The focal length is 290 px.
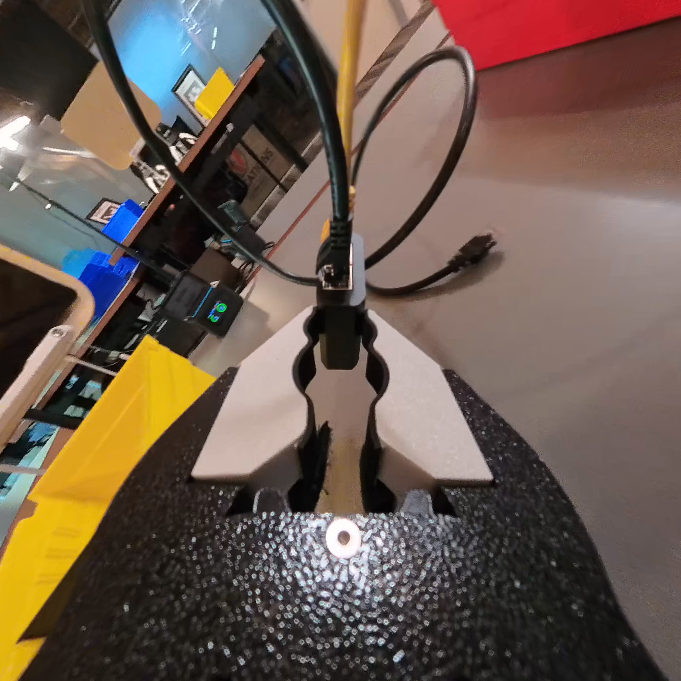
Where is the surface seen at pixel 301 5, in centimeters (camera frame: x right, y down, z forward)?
(-39.3, -339.1, 289.2)

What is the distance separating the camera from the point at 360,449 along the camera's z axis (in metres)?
0.193

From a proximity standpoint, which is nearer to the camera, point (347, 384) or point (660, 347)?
point (660, 347)

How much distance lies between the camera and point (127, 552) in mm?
51

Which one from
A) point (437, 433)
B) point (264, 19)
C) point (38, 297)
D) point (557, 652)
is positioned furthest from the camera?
point (264, 19)

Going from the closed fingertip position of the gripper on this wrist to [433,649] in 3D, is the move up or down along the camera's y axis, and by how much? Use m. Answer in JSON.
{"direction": "down", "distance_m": 0.059}

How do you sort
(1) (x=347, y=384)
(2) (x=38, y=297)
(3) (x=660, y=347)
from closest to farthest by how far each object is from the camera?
(3) (x=660, y=347), (1) (x=347, y=384), (2) (x=38, y=297)

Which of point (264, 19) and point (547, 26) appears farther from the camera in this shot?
point (264, 19)

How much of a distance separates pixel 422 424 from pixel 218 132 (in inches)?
70.82

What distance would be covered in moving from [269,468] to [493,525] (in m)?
0.047

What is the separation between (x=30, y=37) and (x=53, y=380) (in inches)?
60.95

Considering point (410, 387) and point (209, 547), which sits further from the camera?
point (410, 387)

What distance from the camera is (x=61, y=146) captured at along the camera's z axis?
2.747 m

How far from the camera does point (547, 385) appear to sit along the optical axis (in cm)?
14.2

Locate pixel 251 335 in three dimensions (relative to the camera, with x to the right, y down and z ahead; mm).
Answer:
(-122, -8, 392)

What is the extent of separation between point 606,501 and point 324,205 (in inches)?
17.71

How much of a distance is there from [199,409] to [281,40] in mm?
4326

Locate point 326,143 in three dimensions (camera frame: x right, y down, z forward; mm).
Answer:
(-4, -58, 84)

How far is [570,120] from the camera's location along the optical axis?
213 millimetres

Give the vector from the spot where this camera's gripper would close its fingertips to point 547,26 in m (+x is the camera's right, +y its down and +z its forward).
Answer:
(0.179, -0.256, 0.097)

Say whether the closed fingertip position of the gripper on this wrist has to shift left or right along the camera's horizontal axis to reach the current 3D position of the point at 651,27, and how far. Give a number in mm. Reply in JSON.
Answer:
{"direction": "right", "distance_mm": 223}

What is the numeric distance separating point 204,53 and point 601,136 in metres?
4.014

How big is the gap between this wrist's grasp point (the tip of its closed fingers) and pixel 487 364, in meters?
0.092

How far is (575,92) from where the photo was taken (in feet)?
0.731

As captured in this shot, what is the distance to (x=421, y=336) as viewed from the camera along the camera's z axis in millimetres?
206

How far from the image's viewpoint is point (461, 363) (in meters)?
0.176

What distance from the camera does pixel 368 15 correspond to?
10.406 feet
